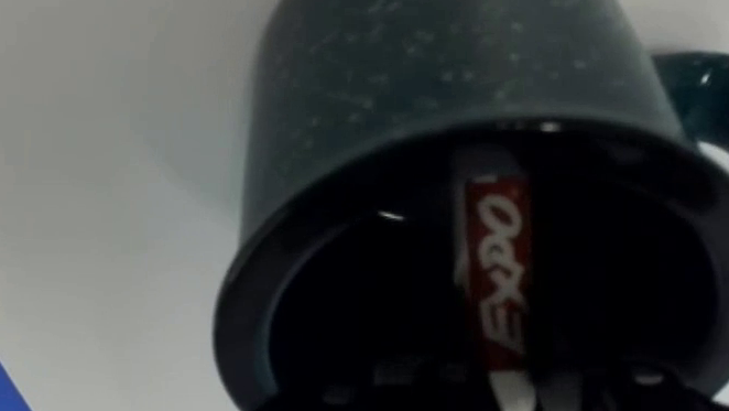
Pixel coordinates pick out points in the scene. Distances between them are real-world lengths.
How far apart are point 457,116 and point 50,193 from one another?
0.159 metres

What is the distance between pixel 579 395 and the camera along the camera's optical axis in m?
0.132

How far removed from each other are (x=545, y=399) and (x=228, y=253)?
0.135 metres

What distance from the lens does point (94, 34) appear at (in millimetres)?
201

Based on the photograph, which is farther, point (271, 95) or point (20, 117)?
point (20, 117)

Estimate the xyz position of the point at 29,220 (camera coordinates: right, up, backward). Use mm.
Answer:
(-101, -5, -241)

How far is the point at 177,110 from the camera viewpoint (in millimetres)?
217

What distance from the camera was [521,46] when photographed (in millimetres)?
129

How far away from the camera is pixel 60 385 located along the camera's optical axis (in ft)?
0.974

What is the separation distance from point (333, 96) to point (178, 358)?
0.181 m

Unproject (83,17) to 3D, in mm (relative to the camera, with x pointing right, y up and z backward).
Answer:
(-68, 46, -198)

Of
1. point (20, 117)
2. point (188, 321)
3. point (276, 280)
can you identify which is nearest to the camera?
point (276, 280)

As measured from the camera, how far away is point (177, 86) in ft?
0.694

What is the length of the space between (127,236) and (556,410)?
15.3cm

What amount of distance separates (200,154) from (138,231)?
0.123ft

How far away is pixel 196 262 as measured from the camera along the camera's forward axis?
0.256 metres

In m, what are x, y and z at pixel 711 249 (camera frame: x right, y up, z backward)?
(0.056, -0.007, -0.130)

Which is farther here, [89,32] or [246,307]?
[89,32]

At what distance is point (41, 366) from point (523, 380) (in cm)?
20.6

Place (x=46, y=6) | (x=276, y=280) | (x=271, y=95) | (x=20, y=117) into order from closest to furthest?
(x=276, y=280) < (x=271, y=95) < (x=46, y=6) < (x=20, y=117)

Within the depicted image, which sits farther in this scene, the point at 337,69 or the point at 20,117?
the point at 20,117

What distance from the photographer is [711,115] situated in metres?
0.195

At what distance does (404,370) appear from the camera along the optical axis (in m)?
0.134
